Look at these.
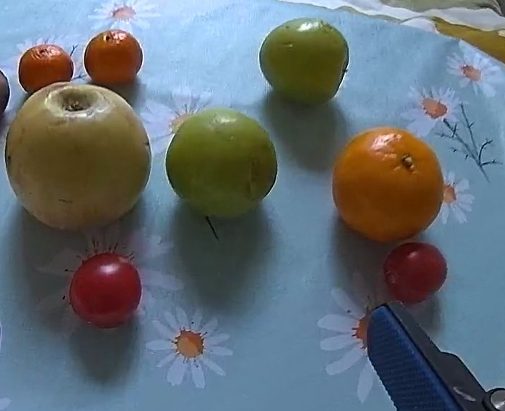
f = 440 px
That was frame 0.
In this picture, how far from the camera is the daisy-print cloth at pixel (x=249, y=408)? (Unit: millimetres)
I'd say 178 millimetres.
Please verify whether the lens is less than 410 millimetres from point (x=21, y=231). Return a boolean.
true
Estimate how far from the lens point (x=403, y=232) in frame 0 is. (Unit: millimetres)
Somewhere near 206 millimetres.
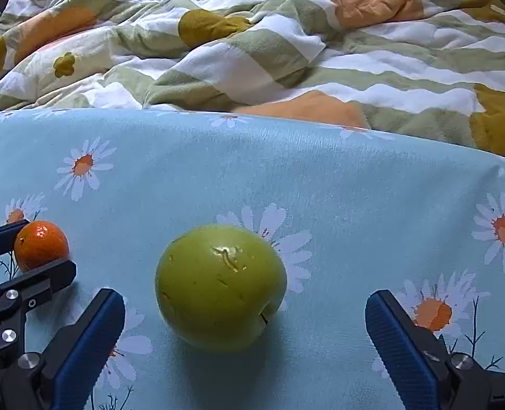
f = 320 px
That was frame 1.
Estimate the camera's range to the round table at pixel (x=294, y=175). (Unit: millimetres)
The depth is 186 millimetres.
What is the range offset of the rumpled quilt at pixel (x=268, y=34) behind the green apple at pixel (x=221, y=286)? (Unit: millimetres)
346 millimetres more distance.
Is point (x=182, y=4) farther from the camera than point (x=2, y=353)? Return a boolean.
true
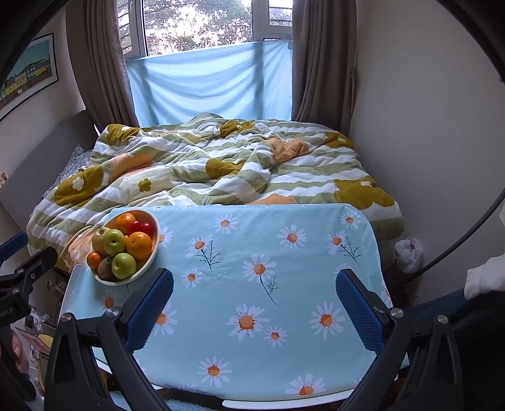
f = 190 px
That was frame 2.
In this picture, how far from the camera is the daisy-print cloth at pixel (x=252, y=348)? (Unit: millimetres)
It's roughly 256 millimetres from the lens.
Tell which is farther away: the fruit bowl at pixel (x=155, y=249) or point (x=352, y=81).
Point (x=352, y=81) is the farther one.
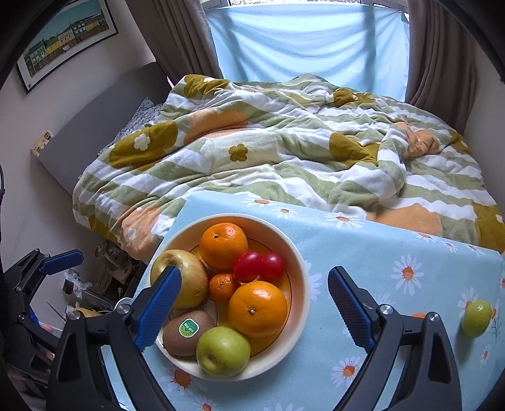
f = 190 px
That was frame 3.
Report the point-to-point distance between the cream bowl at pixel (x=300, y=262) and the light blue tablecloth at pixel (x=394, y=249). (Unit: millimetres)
Best guess: 141 millimetres.
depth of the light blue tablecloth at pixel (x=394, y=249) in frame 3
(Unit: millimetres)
Estimated at 207 millimetres.
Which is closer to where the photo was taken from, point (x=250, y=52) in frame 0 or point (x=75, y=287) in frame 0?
Looks like point (x=75, y=287) in frame 0.
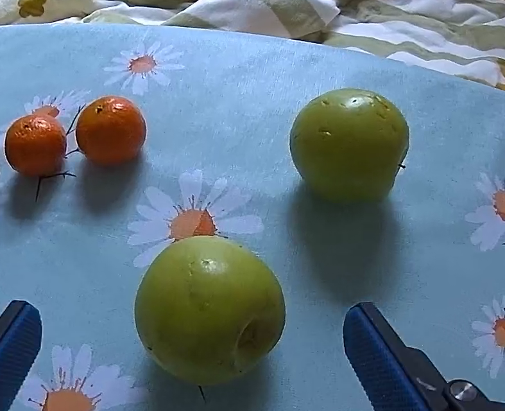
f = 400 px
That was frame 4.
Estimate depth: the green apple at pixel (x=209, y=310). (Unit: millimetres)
Its depth is about 116 millimetres.
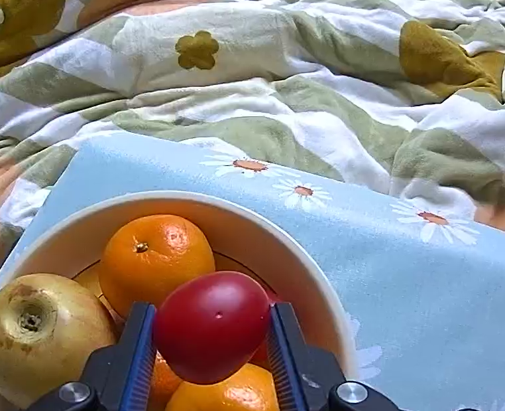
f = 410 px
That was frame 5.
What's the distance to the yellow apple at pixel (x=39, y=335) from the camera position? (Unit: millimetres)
Its depth is about 152 millimetres.
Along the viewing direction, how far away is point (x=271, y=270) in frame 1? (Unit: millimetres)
Roughly 118 millimetres from the viewpoint.
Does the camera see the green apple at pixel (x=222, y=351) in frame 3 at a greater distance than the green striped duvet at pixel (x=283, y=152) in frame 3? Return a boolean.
false
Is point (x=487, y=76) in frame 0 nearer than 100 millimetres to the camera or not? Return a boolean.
false
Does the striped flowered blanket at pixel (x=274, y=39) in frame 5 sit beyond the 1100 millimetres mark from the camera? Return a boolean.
false
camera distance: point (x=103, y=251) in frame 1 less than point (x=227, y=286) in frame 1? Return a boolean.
false
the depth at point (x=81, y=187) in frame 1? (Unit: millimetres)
I'd estimate 207 millimetres.
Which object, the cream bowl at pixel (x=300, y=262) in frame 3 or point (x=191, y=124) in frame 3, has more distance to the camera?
Point (x=191, y=124) in frame 3 lies farther out.
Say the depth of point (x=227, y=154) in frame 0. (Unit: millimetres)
Close to 191 millimetres.
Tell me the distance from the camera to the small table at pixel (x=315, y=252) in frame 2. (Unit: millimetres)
I'd say 371 millimetres.
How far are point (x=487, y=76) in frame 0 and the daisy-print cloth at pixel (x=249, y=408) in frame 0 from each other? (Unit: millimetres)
Roughly 313 millimetres.
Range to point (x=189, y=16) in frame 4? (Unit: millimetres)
Estimated at 480 millimetres.
